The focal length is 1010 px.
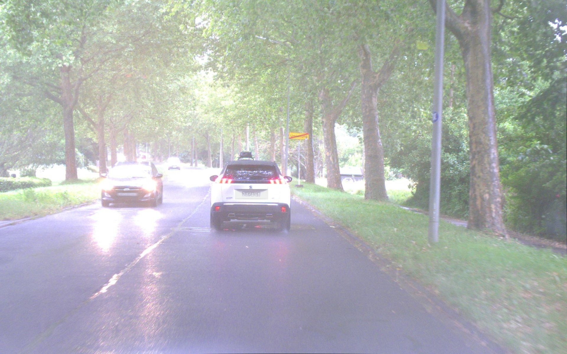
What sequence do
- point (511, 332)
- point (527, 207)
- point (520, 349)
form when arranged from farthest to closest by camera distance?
point (527, 207) > point (511, 332) > point (520, 349)

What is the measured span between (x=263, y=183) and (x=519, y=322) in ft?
40.9

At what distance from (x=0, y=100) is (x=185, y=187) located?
3159 cm

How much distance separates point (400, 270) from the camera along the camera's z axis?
14375mm

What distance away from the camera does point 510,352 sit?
8.06 metres

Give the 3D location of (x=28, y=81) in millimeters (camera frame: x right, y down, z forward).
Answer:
(-12384, -4451, 49465)

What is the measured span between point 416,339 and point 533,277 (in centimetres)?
400

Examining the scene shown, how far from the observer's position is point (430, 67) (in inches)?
1299

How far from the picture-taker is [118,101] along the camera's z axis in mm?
71495

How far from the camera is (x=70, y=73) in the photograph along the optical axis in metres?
59.1

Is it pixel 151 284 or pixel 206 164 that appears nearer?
pixel 151 284

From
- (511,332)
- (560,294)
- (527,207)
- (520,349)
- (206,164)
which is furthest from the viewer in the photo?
(527,207)

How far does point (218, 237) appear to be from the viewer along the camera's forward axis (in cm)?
2111

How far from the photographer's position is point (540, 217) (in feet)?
118

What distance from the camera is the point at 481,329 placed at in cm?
917

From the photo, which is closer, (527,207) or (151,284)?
(151,284)

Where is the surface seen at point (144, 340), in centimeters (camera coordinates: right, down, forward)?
(-117, 142, 862)

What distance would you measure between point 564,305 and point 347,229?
1336cm

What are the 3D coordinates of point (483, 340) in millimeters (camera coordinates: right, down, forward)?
(1726, 1418, 8630)

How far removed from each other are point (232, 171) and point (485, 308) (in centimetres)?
1175

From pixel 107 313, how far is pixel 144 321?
2.24 feet

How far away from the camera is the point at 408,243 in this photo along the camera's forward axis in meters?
16.6

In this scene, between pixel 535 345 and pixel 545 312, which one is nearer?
pixel 535 345
